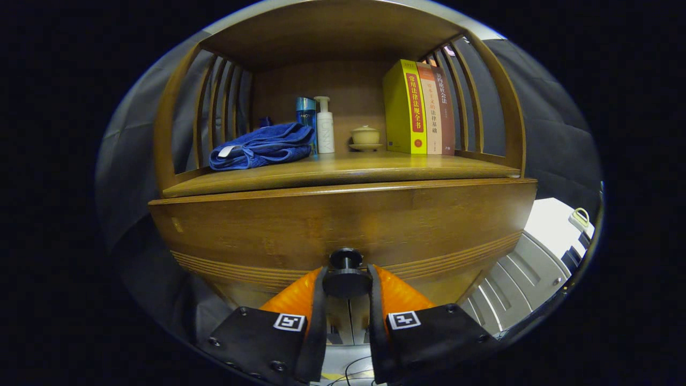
Q: Point to a folded blue towel, then give the depth in inches.
A: [262, 146], 8.9 in
Q: I want the one farther from the camera, point [248, 176] or point [367, 89].
A: point [367, 89]
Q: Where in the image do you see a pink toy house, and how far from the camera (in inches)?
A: pink toy house not visible
Q: At which pixel can you see the saucer, and how far away, in inches?
A: [366, 147], 16.2 in
Q: whether point [452, 86] is farther from the viewer than point [323, 255]
A: yep
